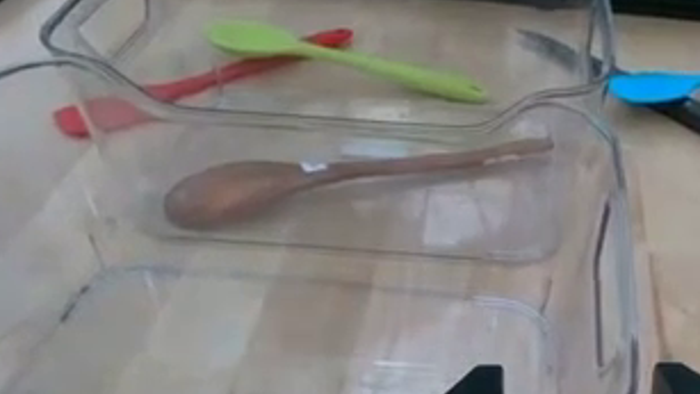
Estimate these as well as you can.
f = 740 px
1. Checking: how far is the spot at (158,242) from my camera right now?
roughly 406 mm
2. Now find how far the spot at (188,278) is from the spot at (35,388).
roughly 81 mm
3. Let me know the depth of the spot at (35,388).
roughly 337 mm
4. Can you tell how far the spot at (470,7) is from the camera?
roughly 614 mm
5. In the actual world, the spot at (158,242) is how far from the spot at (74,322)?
roughly 59 mm
